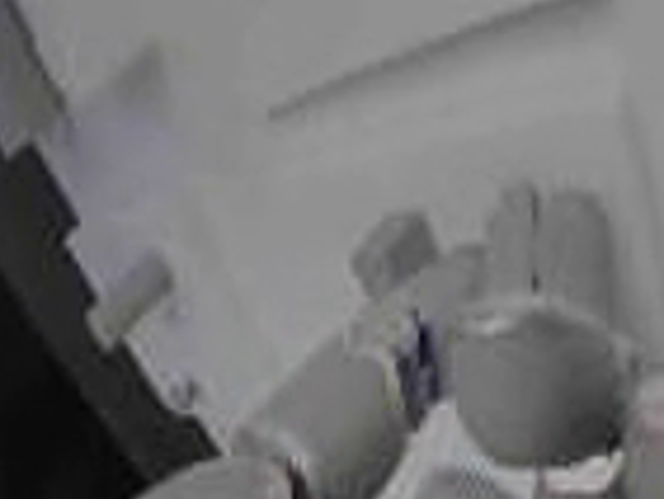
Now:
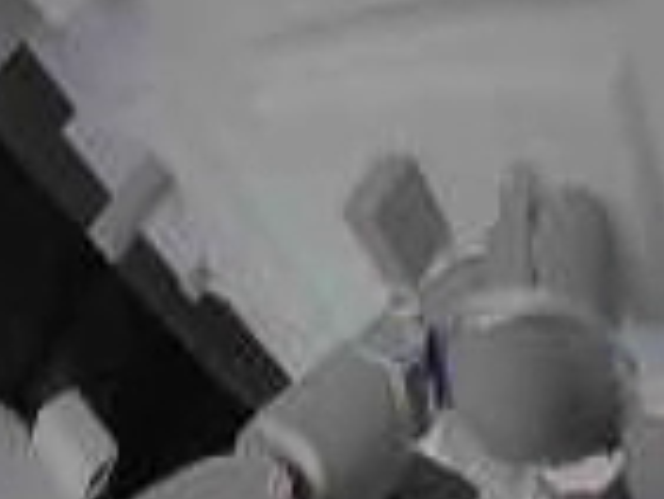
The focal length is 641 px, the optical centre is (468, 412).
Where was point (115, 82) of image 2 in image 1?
[122, 179]
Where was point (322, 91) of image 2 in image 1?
[332, 157]
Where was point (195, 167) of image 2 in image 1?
[193, 265]
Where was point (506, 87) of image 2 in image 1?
[513, 122]
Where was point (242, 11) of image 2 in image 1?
[263, 75]
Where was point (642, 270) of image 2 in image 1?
[641, 302]
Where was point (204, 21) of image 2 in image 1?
[221, 99]
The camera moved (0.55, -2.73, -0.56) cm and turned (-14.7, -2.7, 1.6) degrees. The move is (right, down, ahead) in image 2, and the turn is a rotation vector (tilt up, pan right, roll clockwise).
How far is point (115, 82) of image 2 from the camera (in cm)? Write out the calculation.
In image 1: (122, 179)
Lens distortion: too large to triangulate
Depth by eye: about 23.0 cm
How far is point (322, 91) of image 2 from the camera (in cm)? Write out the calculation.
In image 1: (332, 157)
Lens distortion: too large to triangulate
Depth by eye: about 14.4 cm
